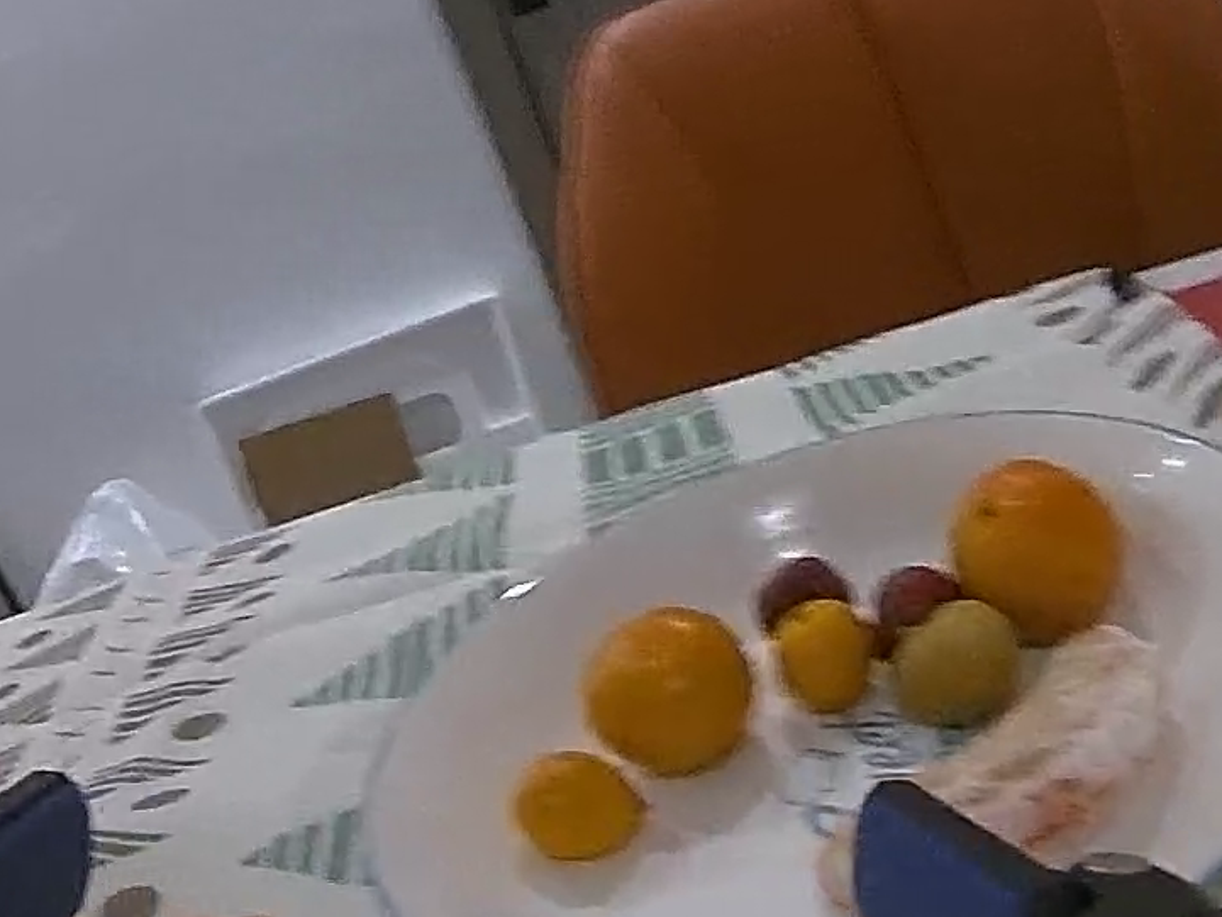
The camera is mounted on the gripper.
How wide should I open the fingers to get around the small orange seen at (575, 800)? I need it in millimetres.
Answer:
26 mm wide.
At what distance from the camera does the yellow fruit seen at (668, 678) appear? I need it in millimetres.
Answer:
275 mm.
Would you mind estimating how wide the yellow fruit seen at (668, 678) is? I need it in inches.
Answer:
Roughly 1.5 in.
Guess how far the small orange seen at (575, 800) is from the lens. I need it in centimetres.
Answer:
I'd say 26.5 cm.
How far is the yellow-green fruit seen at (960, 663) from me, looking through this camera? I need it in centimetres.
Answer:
25.2 cm.
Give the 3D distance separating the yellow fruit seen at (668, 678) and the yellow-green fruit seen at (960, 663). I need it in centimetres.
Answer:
About 6.4 cm.
